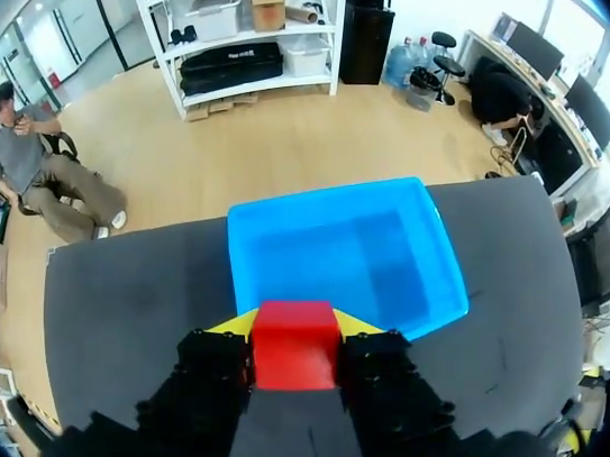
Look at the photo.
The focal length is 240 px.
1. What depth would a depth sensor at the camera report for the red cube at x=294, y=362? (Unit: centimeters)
8.8
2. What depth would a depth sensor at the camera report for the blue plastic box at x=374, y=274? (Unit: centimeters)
27.8
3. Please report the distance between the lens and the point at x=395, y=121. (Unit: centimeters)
144.0
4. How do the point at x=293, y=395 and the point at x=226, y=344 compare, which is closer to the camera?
point at x=226, y=344
